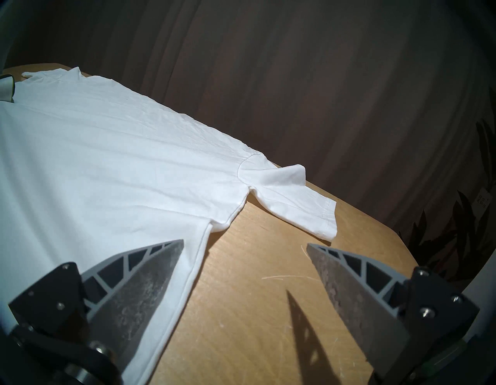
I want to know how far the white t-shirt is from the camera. ~0.153 m
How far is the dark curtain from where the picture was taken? ~0.764 m
